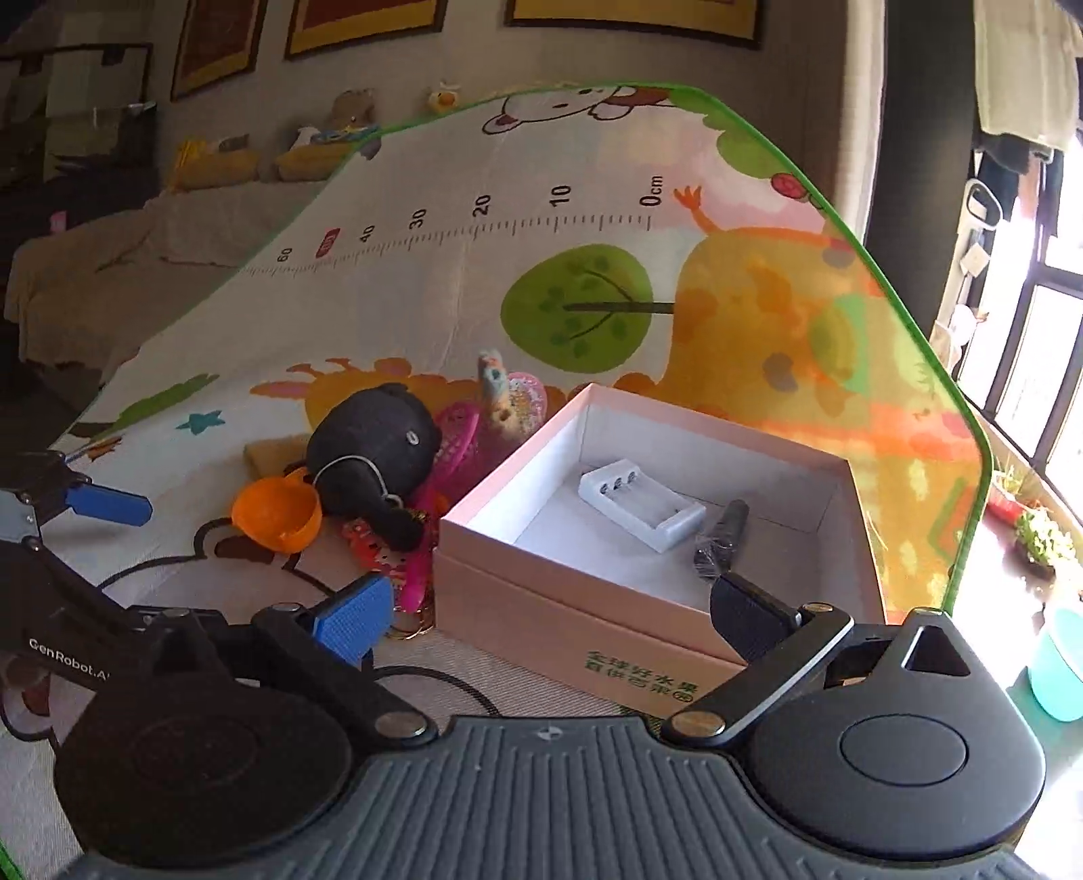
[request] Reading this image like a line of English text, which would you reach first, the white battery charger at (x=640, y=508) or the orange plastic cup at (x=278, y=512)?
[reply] the orange plastic cup
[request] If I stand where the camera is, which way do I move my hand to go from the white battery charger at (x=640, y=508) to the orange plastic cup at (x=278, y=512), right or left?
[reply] left
